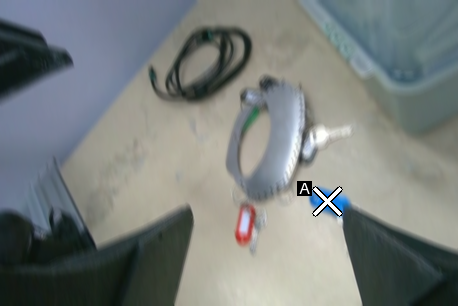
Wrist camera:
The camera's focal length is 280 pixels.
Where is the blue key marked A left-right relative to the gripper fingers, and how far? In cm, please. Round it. right by 7 cm
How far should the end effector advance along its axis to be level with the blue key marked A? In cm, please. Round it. about 10 cm
